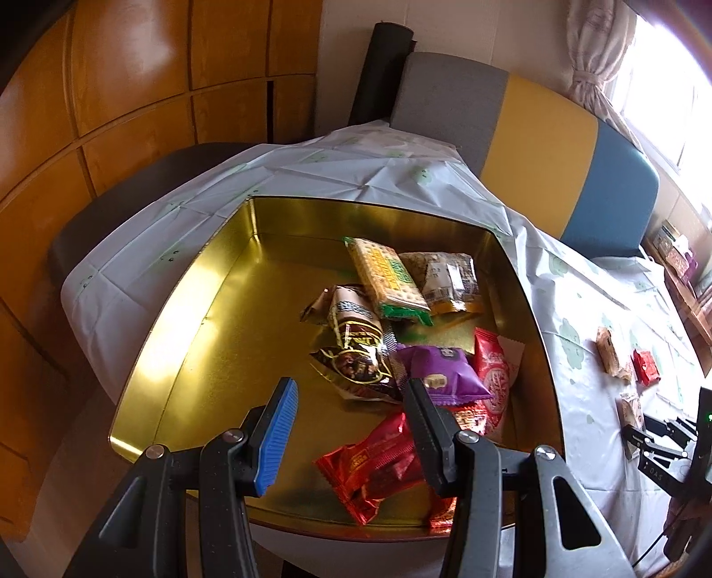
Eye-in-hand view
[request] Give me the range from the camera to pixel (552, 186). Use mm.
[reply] 688 millimeters
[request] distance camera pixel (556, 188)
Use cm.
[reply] 68.4 centimeters
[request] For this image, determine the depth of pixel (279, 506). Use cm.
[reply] 13.5 centimeters
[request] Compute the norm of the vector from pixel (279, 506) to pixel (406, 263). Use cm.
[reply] 23.7 centimeters
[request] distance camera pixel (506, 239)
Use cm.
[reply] 34.1 centimeters
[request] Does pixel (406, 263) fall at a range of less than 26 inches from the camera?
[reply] yep
